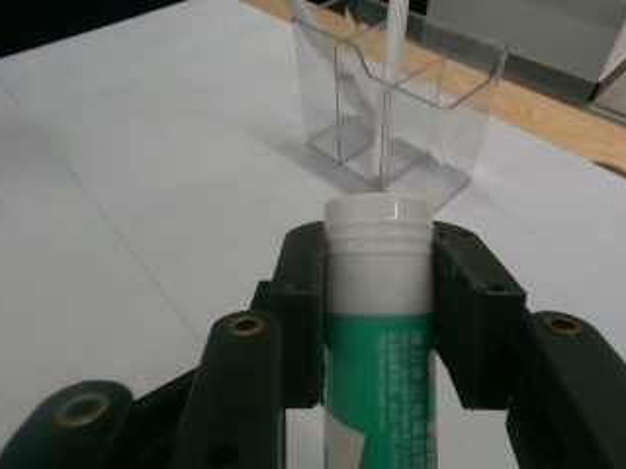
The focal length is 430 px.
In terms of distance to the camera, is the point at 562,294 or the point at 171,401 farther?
the point at 562,294

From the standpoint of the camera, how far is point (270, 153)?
348mm

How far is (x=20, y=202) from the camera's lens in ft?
1.075

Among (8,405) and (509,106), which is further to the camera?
(509,106)

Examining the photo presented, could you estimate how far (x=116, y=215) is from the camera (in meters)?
0.311

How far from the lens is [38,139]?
0.381 meters

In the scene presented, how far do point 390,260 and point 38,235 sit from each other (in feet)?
0.973

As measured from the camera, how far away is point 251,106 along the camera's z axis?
396mm

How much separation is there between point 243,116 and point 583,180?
284 millimetres

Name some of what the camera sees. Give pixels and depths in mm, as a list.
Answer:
- tube (376, 323): 85 mm

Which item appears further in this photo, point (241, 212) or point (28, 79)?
point (28, 79)

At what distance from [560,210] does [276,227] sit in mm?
196

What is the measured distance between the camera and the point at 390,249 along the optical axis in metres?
0.087

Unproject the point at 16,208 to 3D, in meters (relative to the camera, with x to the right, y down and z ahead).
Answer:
(-0.216, -0.019, 0.323)

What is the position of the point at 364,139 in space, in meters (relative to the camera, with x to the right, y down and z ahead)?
(0.036, -0.065, 0.290)

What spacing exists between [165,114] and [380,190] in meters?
0.217

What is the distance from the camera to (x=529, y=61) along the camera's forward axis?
154.5cm

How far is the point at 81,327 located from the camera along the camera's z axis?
0.250 m
